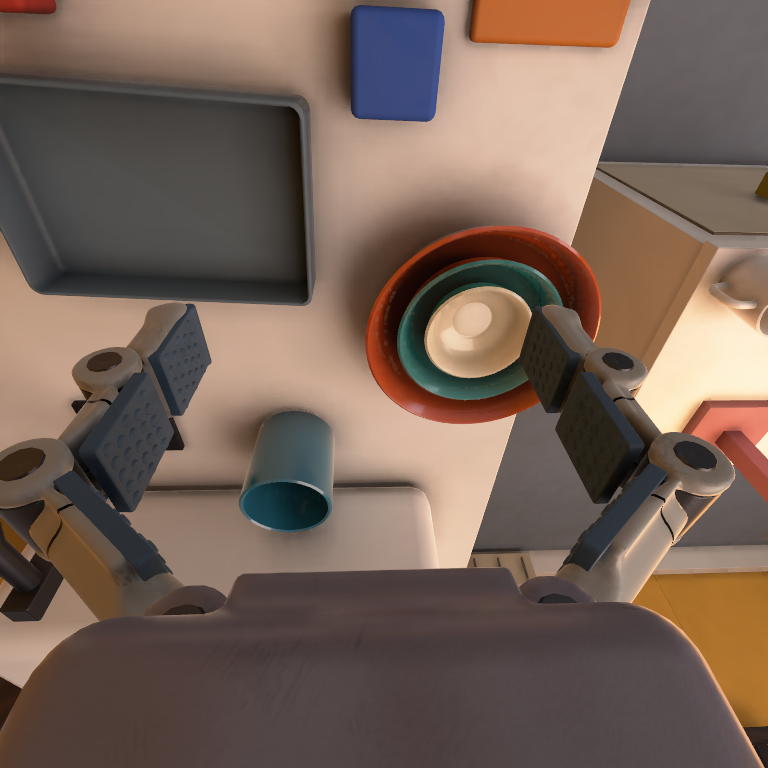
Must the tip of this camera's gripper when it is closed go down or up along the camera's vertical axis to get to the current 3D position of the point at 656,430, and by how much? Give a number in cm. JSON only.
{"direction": "down", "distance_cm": 2.8}

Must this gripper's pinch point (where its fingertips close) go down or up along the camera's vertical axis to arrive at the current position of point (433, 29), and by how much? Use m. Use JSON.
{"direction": "up", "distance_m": 0.168}

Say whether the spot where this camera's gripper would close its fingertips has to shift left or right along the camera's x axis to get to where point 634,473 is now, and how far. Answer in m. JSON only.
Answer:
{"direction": "right", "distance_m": 0.063}

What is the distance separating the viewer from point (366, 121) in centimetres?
27.3

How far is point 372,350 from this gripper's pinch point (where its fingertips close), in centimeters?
18.9

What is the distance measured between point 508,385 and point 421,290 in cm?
12.4

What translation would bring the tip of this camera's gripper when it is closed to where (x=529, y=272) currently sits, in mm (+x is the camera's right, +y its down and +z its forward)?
(108, -61, 153)

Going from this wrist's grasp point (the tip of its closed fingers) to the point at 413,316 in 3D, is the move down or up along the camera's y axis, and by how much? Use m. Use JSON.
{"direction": "up", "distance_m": 0.038}

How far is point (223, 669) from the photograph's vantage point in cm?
4.3

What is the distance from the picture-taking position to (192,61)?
0.249 metres

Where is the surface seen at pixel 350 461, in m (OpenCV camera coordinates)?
(-0.040, 0.092, 0.492)

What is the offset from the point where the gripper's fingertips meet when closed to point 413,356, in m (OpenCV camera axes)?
(0.030, -0.006, 0.214)

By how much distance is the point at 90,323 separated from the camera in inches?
14.17

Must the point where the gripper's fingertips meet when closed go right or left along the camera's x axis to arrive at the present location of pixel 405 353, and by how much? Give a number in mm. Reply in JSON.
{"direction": "right", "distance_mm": 23}

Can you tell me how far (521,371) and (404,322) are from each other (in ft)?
0.387

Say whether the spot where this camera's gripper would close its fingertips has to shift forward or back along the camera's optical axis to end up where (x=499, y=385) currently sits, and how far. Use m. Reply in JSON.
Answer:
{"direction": "forward", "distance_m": 0.227}

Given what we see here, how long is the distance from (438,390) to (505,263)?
122 millimetres

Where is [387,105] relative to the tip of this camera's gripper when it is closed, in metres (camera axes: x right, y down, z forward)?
(0.007, -0.142, 0.099)

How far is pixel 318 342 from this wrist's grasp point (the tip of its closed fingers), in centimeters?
25.0

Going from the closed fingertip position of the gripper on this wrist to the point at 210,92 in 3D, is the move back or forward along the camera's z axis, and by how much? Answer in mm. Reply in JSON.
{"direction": "forward", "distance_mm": 96}
